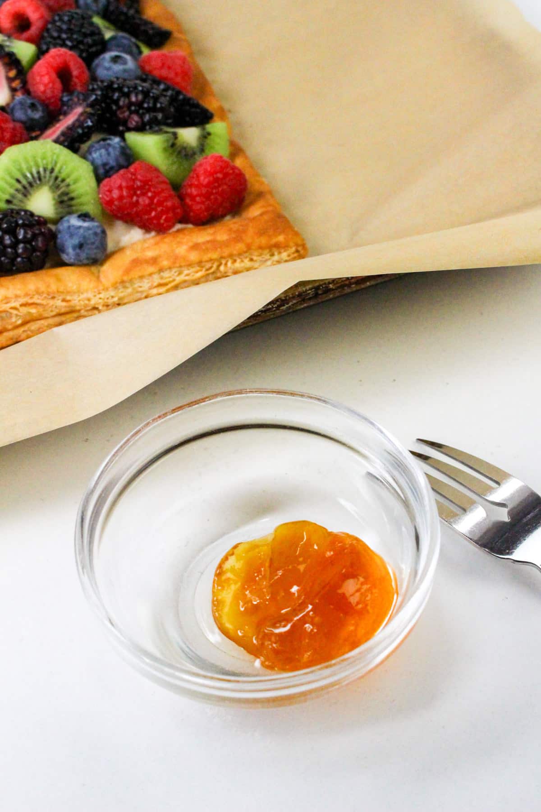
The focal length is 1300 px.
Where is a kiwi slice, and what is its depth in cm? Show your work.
Position in the image: (178, 148)
Opposite edges: (134, 154), (229, 140)
Size in pixels = √((229 − 134)² + (154 − 140)²) = 96 px
Real size ≈ 3.1 cm
Distance = focal length × real size ÷ size in pixels = 1300 × 3.1 ÷ 96 = 42.0 cm
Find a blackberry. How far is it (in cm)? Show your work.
Position in the image: (146, 105)
Opposite edges: (91, 91), (211, 112)
Size in pixels = √((211 − 91)² + (112 − 91)²) = 122 px
Real size ≈ 4.1 cm
Distance = focal length × real size ÷ size in pixels = 1300 × 4.1 ÷ 122 = 43.7 cm
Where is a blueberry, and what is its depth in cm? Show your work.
Position in the image: (81, 239)
Opposite edges: (61, 220), (101, 259)
Size in pixels = √((101 − 61)² + (259 − 220)²) = 56 px
Real size ≈ 1.7 cm
Distance = focal length × real size ÷ size in pixels = 1300 × 1.7 ÷ 56 = 39.5 cm
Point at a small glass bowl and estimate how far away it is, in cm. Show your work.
Position in the image: (231, 504)
Opposite edges: (83, 587), (421, 472)
Size in pixels = √((421 − 83)² + (587 − 472)²) = 357 px
Real size ≈ 8.4 cm
Distance = focal length × real size ÷ size in pixels = 1300 × 8.4 ÷ 357 = 30.6 cm
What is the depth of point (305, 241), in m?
0.42
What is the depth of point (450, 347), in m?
0.37
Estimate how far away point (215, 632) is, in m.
0.29
